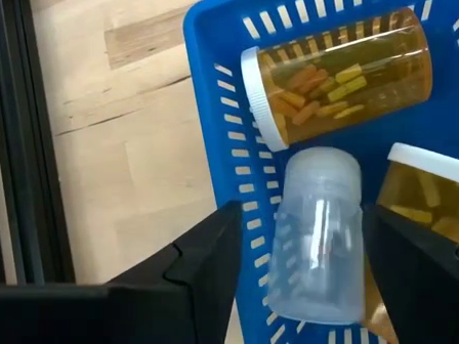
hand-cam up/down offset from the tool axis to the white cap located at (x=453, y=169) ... up 0.014m
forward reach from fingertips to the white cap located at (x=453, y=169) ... 0.011m
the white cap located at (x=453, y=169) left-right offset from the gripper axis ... right 0.054m
